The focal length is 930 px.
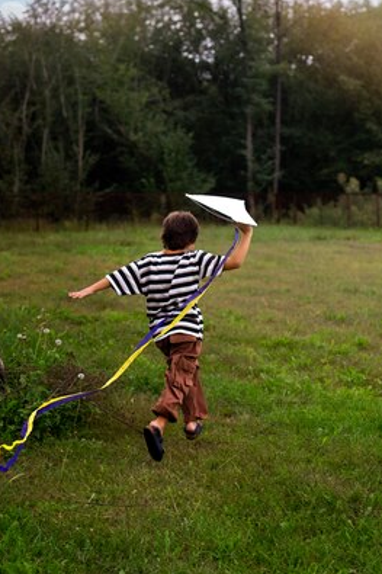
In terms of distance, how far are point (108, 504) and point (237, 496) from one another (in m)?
0.70

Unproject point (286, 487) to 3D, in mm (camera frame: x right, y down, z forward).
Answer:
(521, 1090, 5089)

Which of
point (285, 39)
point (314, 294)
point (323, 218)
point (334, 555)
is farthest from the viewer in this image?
point (285, 39)

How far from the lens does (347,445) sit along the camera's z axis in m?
5.90

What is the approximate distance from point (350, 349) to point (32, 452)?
449cm

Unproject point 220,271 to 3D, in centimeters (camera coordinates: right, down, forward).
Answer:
(17, -9, 534)

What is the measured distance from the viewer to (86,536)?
4.28 meters

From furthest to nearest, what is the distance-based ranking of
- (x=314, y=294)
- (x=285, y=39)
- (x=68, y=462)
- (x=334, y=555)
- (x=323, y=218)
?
(x=285, y=39)
(x=323, y=218)
(x=314, y=294)
(x=68, y=462)
(x=334, y=555)

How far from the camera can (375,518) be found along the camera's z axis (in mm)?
4688

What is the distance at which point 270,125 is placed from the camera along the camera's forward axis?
39.1 metres

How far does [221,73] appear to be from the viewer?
3776cm

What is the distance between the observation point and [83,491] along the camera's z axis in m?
4.90

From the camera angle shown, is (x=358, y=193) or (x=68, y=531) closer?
(x=68, y=531)

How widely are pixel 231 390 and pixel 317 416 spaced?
940 mm

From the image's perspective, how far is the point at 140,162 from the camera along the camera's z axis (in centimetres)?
3361

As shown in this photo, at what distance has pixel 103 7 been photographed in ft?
121

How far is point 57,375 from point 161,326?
138cm

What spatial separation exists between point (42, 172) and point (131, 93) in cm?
541

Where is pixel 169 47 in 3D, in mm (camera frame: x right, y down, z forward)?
(-890, -9804, 37686)

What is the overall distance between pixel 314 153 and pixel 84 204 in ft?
44.3

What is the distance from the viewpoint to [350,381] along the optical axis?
7955 mm

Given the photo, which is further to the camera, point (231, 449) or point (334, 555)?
point (231, 449)

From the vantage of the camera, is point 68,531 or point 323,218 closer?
point 68,531
